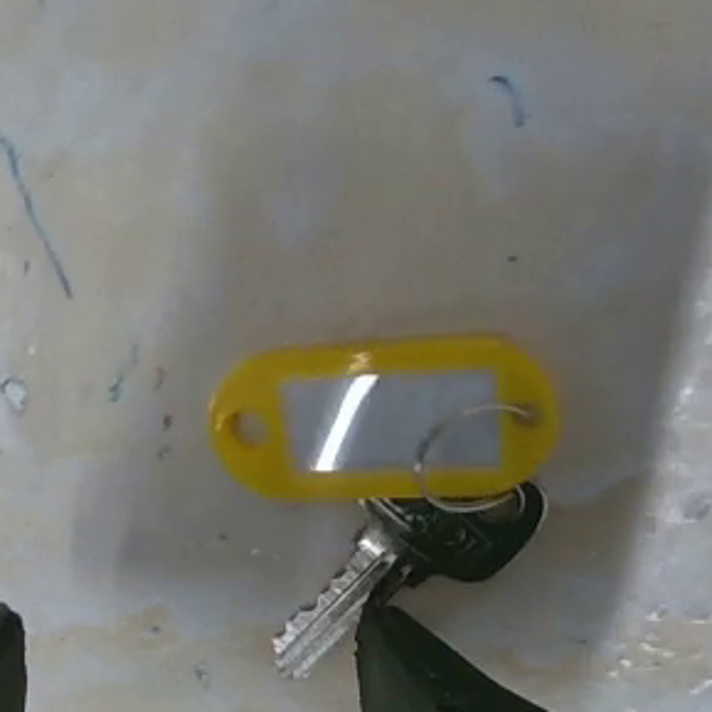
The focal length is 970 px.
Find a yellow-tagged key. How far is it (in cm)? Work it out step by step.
Position in the image: (449, 415)
Opposite edges: (210, 421), (555, 414)
Apparent size = sqrt((555 - 210)**2 + (421 - 414)**2) = 345 px
Actual size ~ 4.8 cm
Depth = focal length * actual size / apparent size = 970 * 4.8 / 345 = 13.5 cm
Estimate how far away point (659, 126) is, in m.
0.111
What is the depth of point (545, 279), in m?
0.122
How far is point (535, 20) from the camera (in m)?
0.110
